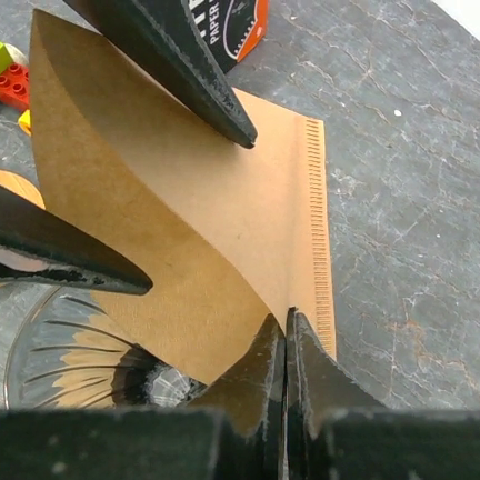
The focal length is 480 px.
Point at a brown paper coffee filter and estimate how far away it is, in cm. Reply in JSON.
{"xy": [207, 208], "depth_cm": 13.0}
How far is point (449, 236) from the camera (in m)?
0.426
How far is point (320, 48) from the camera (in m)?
0.496
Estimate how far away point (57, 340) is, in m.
0.226
